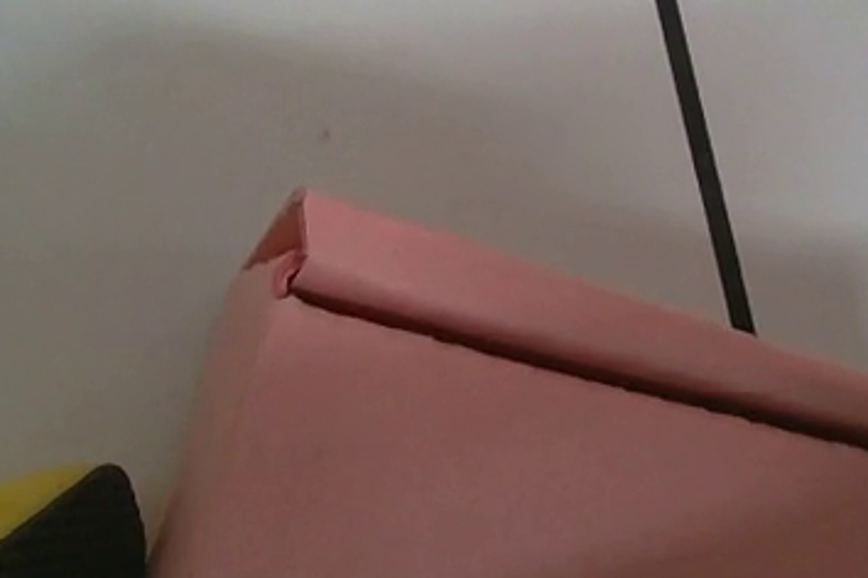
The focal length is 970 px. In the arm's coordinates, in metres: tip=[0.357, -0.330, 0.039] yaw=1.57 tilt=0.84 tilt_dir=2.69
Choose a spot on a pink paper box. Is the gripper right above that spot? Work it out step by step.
Pink paper box: at (496, 498)
Spot straight below the gripper: (586, 515)
Error right in the picture ≈ -0.013 m
Error up in the picture ≈ 0.002 m
Picture right, in the arm's axes = (cos(yaw), sin(yaw)) = (cos(1.57), sin(1.57)) = (0.001, 1.000)
Picture up, in the arm's axes = (-sin(yaw), cos(yaw)) = (-1.000, 0.001)
Move = error right × picture right + error up × picture up = -0.013 × (0.001, 1.000) + 0.002 × (-1.000, 0.001) = (-0.002, -0.013) m
Goal = tip + move = (0.357, -0.330) + (-0.002, -0.013) = (0.355, -0.343) m
Distance to move = √((-0.002)² + (-0.013)²) = 0.013 m
Lined up (within 0.02 m)? 0.013 < 0.02, so yes
